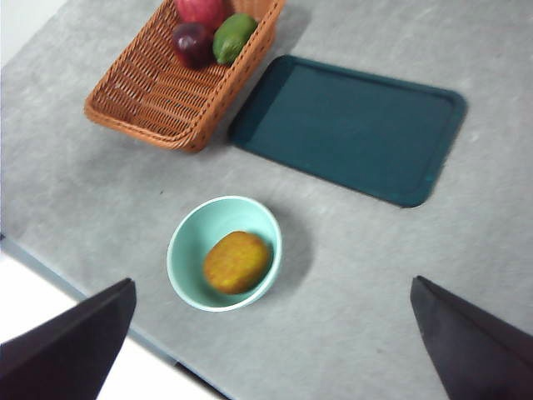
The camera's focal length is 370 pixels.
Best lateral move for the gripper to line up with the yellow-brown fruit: left.
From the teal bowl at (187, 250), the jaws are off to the right as seen in the photo.
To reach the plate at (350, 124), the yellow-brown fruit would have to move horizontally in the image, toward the right.
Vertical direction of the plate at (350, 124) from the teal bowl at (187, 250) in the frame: up
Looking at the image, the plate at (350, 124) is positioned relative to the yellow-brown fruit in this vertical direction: up.
